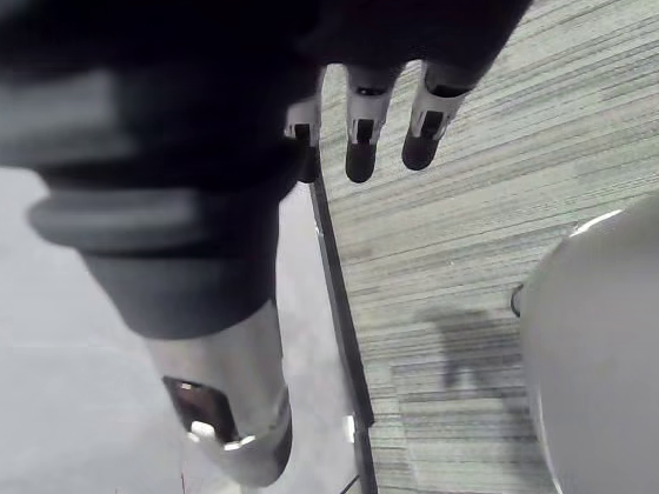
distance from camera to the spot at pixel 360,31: 6 cm.
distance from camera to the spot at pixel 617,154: 53 cm.
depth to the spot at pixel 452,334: 58 cm.
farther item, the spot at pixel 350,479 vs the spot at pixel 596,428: The spot at pixel 350,479.
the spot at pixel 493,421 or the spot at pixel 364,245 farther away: The spot at pixel 364,245.
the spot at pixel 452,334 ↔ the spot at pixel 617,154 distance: 34 cm.
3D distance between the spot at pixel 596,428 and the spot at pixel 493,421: 45 cm.
